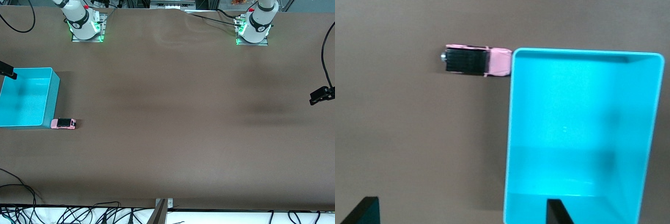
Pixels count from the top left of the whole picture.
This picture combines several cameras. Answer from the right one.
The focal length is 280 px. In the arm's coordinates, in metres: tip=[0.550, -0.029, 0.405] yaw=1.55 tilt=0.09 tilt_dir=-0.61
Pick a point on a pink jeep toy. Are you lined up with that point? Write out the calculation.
Pink jeep toy: pixel (475, 61)
Spot straight below the gripper: (486, 91)
Gap right in the picture ≈ -0.019 m
Gap up in the picture ≈ 0.062 m
Picture right, in the arm's axes = (cos(yaw), sin(yaw)) = (cos(1.55), sin(1.55)) = (0.021, 1.000)
Picture up, in the arm's axes = (-sin(yaw), cos(yaw)) = (-1.000, 0.021)
Move = gap right × picture right + gap up × picture up = -0.019 × (0.021, 1.000) + 0.062 × (-1.000, 0.021) = (-0.062, -0.018) m
Target = tip + move = (0.550, -0.029) + (-0.062, -0.018) = (0.488, -0.047) m
Length of the move = √((-0.062)² + (-0.018)²) = 0.065 m
Lined up (within 0.02 m)? 0.065 ≥ 0.02, so no
